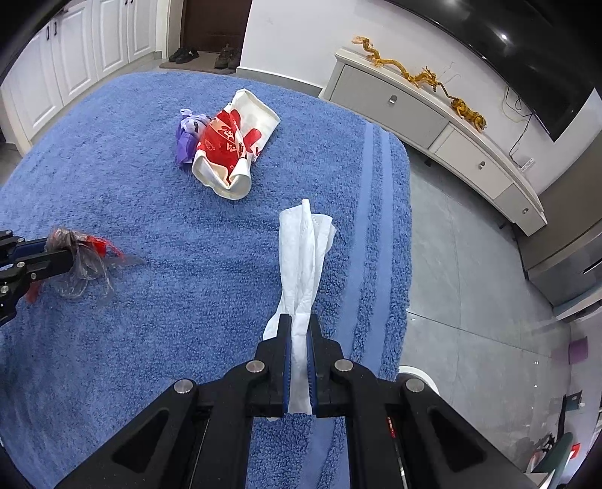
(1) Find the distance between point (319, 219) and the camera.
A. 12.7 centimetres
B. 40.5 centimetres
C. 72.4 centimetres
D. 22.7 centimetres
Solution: A.
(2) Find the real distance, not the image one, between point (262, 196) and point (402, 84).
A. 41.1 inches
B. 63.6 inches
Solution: A.
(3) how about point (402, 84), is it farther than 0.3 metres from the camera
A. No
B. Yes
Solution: B.
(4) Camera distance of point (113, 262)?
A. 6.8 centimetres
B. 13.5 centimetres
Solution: B.
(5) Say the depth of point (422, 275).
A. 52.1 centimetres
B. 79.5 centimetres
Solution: B.
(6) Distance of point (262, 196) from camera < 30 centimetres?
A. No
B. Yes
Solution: B.
